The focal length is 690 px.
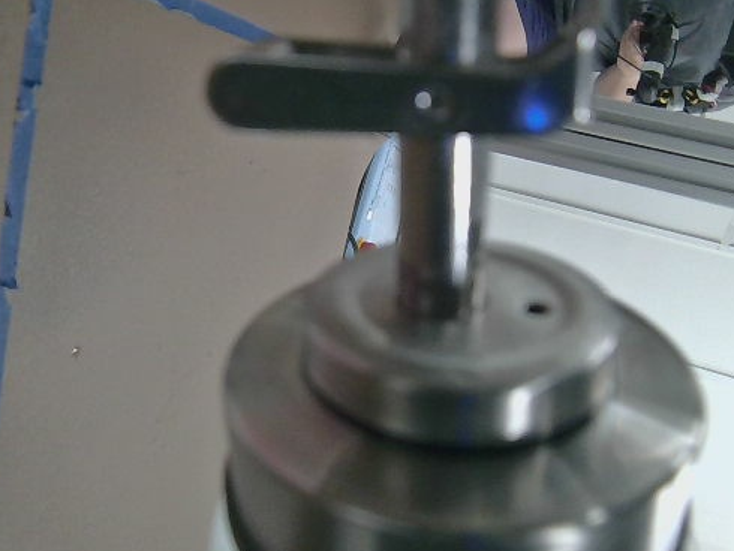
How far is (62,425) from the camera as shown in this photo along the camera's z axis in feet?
1.095

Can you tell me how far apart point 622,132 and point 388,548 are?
49.7 cm

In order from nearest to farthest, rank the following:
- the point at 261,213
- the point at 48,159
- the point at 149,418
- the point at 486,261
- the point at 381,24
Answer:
1. the point at 486,261
2. the point at 48,159
3. the point at 149,418
4. the point at 261,213
5. the point at 381,24

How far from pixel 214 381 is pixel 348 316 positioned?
36.2 centimetres

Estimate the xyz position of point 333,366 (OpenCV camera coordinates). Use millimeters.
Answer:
(-6, 16, 126)

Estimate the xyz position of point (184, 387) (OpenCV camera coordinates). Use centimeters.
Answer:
(-11.6, 7.1, 43.8)

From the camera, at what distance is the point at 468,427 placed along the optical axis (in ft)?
0.385

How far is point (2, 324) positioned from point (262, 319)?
177 mm

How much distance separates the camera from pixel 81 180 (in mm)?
300

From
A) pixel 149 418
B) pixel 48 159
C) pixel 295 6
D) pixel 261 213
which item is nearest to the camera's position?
pixel 48 159

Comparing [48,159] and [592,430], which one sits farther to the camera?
[48,159]

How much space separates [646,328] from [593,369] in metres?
0.034

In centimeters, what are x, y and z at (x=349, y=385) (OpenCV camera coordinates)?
(-0.3, 2.0, 12.3)

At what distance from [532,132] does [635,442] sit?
0.191 feet

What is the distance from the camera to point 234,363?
143 millimetres

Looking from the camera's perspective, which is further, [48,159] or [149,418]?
[149,418]

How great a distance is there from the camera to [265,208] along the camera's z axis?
1.564 feet

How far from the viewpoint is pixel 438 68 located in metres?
0.115

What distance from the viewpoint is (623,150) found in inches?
21.34

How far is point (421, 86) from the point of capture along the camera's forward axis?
115 mm

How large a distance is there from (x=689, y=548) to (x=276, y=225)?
39.3 centimetres

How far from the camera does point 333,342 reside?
12.8 centimetres
